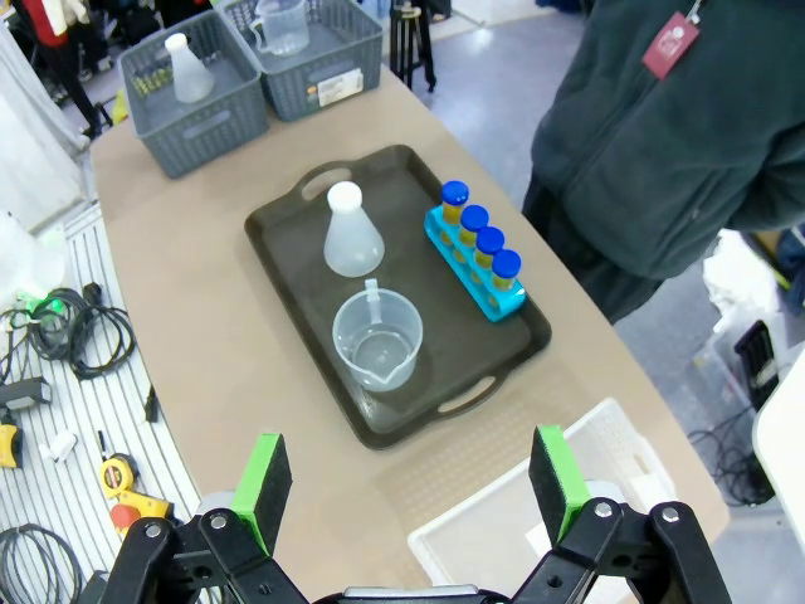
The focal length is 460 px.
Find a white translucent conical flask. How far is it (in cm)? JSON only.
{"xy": [354, 244], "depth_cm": 57.7}
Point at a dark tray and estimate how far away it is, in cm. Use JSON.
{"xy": [468, 352], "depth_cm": 59.2}
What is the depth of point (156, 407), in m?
0.686
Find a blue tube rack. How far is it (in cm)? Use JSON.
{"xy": [496, 302], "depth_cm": 59.0}
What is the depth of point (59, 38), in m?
1.168
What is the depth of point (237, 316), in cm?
61.3
